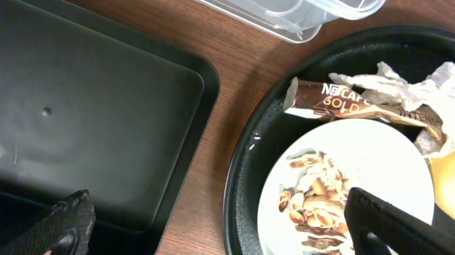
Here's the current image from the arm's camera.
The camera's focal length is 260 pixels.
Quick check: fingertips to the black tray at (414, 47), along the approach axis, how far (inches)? 8.2 in
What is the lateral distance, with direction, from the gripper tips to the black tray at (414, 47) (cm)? 20.8 cm right
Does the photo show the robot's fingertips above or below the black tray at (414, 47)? below
